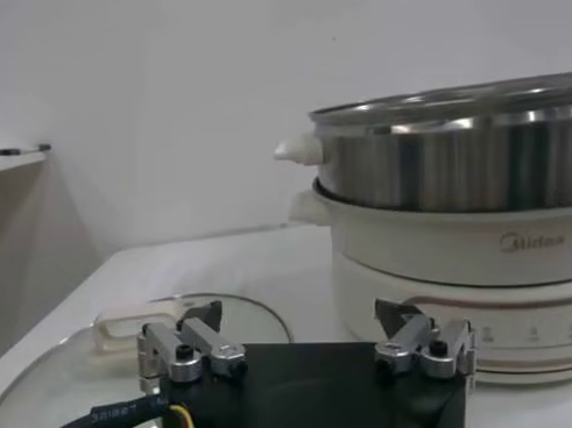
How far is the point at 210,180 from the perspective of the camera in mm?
721

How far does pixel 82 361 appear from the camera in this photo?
40.2cm

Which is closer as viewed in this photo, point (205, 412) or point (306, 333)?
point (205, 412)

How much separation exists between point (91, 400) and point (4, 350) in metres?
0.672

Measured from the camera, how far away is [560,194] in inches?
9.43

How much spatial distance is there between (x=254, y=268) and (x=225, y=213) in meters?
0.192

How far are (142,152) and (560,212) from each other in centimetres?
64.9

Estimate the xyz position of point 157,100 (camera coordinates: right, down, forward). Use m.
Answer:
(-0.229, -0.202, 0.678)

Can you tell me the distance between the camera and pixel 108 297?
551 millimetres

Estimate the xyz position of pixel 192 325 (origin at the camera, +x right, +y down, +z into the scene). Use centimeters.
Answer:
(-4.6, 5.5, 18.9)

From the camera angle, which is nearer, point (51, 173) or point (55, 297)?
point (51, 173)

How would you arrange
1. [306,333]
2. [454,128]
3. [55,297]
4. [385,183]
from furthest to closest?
[55,297]
[306,333]
[385,183]
[454,128]

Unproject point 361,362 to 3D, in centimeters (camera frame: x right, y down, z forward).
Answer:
(3.1, 6.2, 15.8)

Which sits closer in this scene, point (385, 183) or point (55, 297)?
point (385, 183)

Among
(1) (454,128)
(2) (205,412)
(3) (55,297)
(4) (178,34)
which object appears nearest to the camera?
(2) (205,412)

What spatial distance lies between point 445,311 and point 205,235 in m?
0.543

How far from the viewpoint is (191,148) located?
703 millimetres

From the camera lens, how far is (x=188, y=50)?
65.4 cm

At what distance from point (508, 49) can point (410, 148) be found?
539 mm

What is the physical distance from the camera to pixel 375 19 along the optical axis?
2.093 ft

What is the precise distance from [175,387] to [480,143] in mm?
219

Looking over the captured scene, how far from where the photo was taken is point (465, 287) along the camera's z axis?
0.277m

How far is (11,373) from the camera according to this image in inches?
15.74
